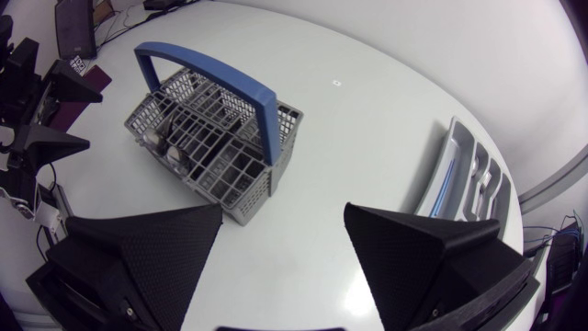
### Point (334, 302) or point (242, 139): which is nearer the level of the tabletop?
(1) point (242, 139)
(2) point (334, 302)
(2) point (334, 302)

